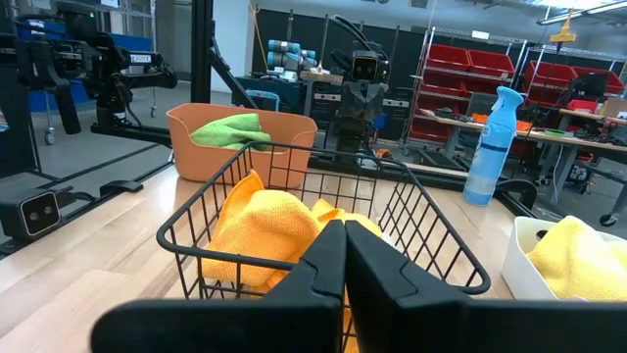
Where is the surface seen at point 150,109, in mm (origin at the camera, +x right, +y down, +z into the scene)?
(-2145, -896, 4116)

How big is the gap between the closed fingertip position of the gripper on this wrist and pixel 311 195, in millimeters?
494

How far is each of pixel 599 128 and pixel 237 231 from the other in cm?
382.6

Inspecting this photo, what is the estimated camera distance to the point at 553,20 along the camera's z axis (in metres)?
3.806

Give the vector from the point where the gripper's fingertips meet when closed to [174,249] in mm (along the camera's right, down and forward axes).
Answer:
(-95, 25, 82)

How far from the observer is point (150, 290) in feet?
1.051

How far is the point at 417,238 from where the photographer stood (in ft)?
1.640

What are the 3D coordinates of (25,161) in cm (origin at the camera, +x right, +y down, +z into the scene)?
(-227.1, -13.3, 247.1)

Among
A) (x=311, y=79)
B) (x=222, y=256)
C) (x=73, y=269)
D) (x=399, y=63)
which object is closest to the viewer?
(x=222, y=256)

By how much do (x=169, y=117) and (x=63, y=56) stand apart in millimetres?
278

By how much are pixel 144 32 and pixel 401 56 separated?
3.253 metres

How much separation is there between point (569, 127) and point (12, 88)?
5131mm

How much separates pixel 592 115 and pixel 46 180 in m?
4.849

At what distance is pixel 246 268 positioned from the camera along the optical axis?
0.237 meters

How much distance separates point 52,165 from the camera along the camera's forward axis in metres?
2.655

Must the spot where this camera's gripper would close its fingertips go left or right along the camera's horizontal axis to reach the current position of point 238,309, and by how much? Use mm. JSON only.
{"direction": "left", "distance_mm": 19}

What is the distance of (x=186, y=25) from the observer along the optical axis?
4264mm

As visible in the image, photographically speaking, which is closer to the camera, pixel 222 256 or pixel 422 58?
pixel 222 256

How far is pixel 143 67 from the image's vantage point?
31.73 inches

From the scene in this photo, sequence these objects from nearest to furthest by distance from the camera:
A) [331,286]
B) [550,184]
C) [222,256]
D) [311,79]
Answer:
[331,286]
[222,256]
[311,79]
[550,184]

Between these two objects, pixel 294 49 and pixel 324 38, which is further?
pixel 324 38

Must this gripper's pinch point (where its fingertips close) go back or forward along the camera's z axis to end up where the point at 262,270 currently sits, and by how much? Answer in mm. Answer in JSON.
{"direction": "forward", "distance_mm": 129}

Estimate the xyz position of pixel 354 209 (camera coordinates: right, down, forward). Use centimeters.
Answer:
(7.0, 5.5, 56.8)

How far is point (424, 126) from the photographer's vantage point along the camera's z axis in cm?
363.2

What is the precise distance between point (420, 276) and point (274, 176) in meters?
0.530

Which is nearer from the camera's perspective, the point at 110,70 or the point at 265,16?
the point at 110,70

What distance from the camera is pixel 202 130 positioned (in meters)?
0.588
